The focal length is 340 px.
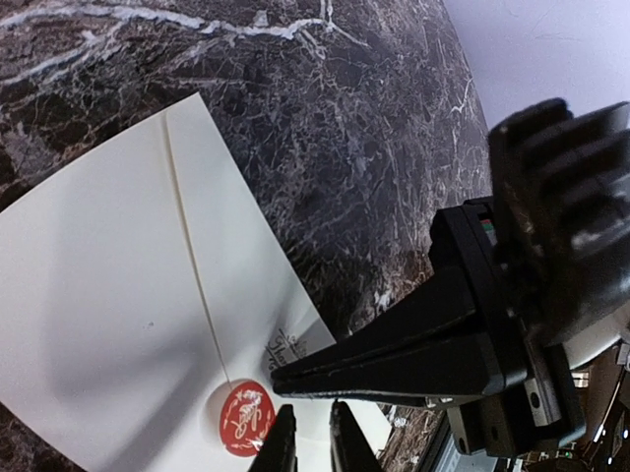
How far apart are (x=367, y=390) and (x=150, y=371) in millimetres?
70

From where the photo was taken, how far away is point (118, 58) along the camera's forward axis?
0.291 ft

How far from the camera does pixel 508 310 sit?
0.097 meters

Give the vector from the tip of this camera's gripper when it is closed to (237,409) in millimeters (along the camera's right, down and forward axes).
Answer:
(-28, 9, 19)

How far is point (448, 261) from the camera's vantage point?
0.398ft

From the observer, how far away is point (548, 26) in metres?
0.384

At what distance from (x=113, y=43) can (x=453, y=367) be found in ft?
0.498

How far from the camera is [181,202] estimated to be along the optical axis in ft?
0.343

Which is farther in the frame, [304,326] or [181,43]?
[304,326]

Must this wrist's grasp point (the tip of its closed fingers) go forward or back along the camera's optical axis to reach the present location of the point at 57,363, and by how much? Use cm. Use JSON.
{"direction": "back", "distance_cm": 2.1}

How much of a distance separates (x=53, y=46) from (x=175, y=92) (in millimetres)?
47

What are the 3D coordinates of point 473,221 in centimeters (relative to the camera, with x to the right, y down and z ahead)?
(6.3, -0.6, 11.6)

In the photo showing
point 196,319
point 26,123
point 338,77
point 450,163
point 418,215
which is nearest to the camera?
point 26,123

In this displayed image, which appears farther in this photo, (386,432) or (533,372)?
(386,432)

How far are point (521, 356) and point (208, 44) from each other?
160 millimetres

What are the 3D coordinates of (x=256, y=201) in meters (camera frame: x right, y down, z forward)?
(-0.020, -0.014, 0.131)

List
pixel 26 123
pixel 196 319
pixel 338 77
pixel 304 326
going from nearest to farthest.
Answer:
pixel 26 123, pixel 196 319, pixel 304 326, pixel 338 77

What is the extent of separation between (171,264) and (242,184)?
0.133 ft

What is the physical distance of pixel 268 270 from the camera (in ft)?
0.425

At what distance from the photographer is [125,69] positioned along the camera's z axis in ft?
0.298

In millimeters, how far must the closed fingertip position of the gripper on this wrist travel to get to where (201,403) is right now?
41

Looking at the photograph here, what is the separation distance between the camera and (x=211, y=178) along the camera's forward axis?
114 millimetres

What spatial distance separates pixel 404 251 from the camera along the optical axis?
21.9cm

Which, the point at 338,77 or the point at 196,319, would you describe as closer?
the point at 196,319

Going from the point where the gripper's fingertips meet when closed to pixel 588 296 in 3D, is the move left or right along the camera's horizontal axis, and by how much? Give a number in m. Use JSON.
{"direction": "right", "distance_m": 0.040}

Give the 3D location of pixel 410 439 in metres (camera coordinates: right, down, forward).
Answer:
(0.082, 0.158, 0.224)

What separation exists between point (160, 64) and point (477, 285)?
13.3cm
